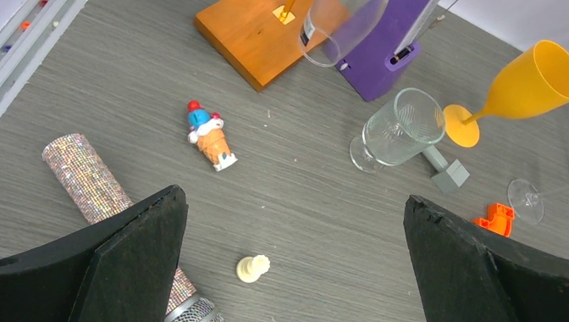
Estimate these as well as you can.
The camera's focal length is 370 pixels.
The spot at (394,22) — depth?
A) 0.204 m
B) 0.430 m

B) 0.430 m

Need depth of the spot at (309,150) from the camera.
A) 0.668 m
B) 0.459 m

B) 0.459 m

The spot at (487,14) — depth?
A) 0.488 m
B) 0.249 m
C) 0.349 m
D) 0.683 m

D) 0.683 m

dist the spot at (348,137) to the spot at (107,30)?
A) 0.187 m
B) 0.318 m
C) 0.918 m
D) 0.541 m

B) 0.318 m

i need the depth for the spot at (108,114)
A) 0.395 m
B) 0.858 m
C) 0.182 m
D) 0.084 m

A) 0.395 m

For this image, determine the depth of the spot at (364,171).
A) 0.474 m
B) 1.582 m
C) 2.892 m
D) 0.866 m

A) 0.474 m

Check: the spot at (348,137) nearer than 1.1 m to camera?
A) Yes
B) No

A) Yes

Give the depth of the spot at (107,30) relative to the camera.
A) 0.240 m
B) 0.429 m

B) 0.429 m

